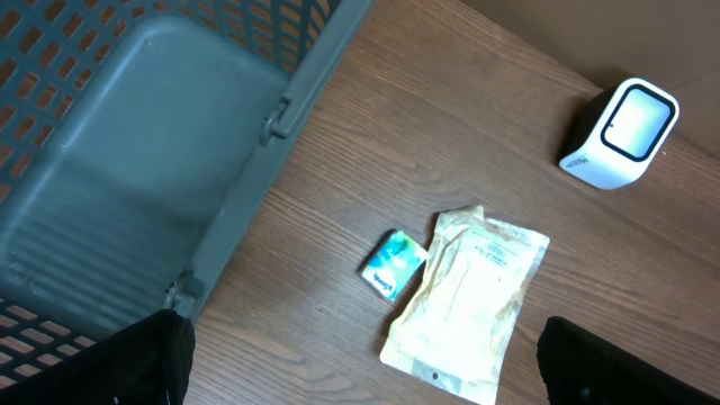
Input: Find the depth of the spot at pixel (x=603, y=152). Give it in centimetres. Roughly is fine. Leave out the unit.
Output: 46
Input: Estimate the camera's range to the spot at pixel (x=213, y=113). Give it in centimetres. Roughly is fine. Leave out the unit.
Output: 43
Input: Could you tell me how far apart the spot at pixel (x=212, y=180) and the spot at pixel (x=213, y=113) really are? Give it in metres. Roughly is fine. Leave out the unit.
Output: 0.08
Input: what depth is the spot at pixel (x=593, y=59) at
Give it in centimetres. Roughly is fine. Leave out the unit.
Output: 51
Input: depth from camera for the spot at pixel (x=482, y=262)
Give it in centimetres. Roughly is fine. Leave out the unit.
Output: 44
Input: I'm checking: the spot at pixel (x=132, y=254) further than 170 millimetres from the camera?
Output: Yes
